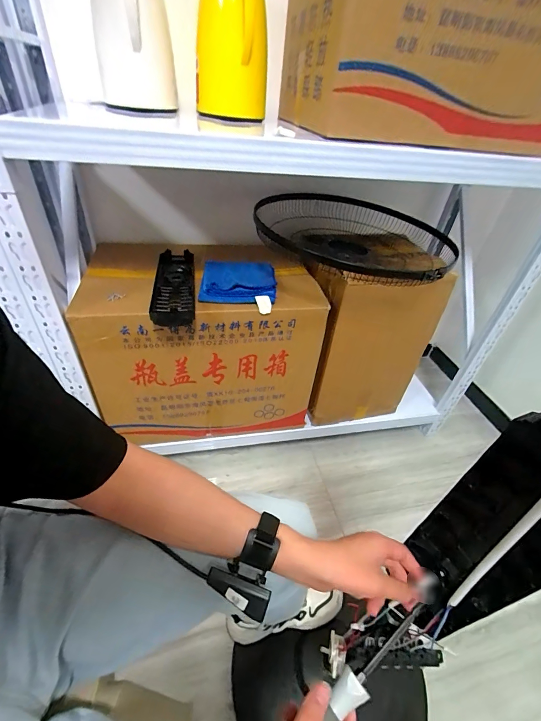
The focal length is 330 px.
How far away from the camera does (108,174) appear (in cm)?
89.7

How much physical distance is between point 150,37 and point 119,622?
0.974 metres

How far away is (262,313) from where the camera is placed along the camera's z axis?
0.758 metres

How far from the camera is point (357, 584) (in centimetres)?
33.2

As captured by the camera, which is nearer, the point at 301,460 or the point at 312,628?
the point at 312,628

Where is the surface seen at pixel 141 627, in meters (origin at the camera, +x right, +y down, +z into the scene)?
(-0.143, 0.295, 0.364)

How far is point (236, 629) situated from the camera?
27.85 inches

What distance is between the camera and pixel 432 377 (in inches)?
59.47

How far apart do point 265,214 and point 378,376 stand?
0.600 metres

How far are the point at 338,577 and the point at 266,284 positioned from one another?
0.615 m

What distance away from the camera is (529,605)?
83.1cm

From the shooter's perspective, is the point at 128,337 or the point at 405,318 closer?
the point at 128,337

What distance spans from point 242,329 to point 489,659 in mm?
951

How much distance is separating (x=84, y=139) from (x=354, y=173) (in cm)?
44.6

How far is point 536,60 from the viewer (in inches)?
20.86

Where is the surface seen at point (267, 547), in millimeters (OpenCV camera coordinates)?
(-3, 196, 345)

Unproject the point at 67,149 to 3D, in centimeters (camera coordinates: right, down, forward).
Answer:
(-31.9, -33.3, 51.8)

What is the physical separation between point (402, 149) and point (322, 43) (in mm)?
229

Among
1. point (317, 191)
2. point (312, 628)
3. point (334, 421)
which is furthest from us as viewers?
point (334, 421)

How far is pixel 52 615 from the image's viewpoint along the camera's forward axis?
12.90 inches

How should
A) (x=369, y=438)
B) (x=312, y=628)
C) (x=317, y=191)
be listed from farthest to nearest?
1. (x=369, y=438)
2. (x=317, y=191)
3. (x=312, y=628)

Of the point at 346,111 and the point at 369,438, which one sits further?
the point at 369,438

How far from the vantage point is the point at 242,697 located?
2.279 feet
